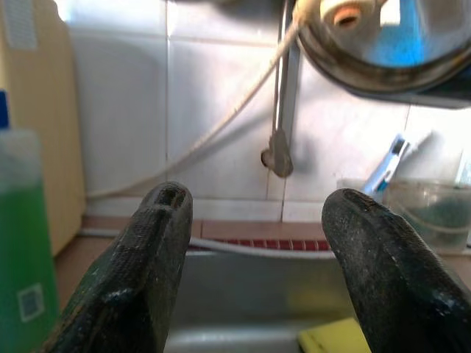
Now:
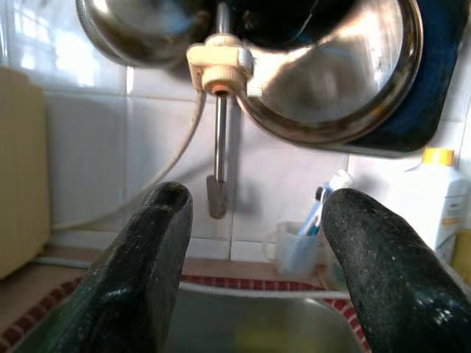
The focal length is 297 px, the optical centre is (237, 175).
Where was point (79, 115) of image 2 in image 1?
[112, 63]
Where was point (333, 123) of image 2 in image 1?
[416, 67]
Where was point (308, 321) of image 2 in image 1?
hidden
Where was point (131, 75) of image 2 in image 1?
[173, 12]
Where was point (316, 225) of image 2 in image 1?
[386, 180]
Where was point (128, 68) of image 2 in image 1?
[169, 4]
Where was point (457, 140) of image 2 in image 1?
out of view
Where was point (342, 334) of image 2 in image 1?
hidden
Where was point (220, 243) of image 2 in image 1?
[273, 204]
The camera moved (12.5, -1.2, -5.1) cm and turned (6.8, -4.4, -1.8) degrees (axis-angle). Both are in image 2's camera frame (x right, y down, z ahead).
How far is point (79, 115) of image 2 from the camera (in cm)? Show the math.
Match in image 1: (112, 63)
Lens distortion: small
Corrected for the turn = (112, 63) rotated by (-6.8, 4.4, 1.8) degrees = (145, 101)
Shift in x = 145 − 79 = 66 px
Pixels from centre = 145 − 237 = -92 px
Depth = (focal length × move right − pixels from centre × move ahead) / shift = (297 × 12.5 − (-92) × (-5.1)) / 66 = (3712.5 − 469.2) / 66 = 3243.3 / 66 = 49.1 cm
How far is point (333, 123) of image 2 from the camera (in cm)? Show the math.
Match in image 1: (416, 67)
Lens distortion: small
Corrected for the turn = (416, 67) rotated by (-6.8, 4.4, 1.8) degrees = (444, 107)
Shift in x = 444 − 333 = 111 px
Pixels from centre = 444 − 237 = 207 px
Depth = (focal length × move right − pixels from centre × move ahead) / shift = (297 × 12.5 − 207 × (-5.1)) / 111 = (3712.5 − (-1055.7)) / 111 = 4768.2 / 111 = 43.0 cm
